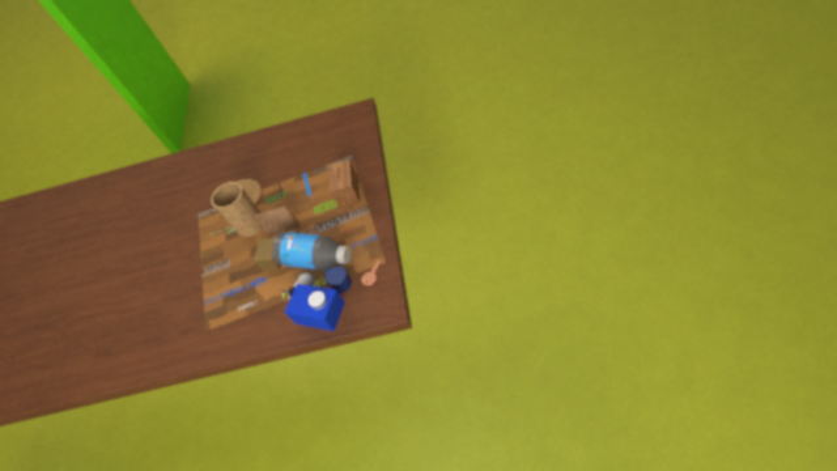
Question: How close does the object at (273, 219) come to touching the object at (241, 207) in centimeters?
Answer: 1.7

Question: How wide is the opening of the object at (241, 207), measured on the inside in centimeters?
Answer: 5.3

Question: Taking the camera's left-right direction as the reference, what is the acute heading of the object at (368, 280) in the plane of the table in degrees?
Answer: 80

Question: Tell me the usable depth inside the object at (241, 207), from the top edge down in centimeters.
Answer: 9.0

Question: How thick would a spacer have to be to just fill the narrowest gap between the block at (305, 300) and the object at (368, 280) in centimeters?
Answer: 4.3

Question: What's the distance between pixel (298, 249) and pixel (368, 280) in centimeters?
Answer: 12.8

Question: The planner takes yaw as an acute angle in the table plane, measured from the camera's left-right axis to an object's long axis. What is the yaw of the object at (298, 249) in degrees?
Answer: 13

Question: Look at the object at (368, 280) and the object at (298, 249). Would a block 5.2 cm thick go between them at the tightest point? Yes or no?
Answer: no

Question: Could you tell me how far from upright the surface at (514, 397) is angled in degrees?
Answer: 90

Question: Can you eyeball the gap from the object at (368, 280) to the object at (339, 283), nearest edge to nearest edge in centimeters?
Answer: 1.8

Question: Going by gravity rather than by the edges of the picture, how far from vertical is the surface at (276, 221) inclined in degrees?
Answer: 0

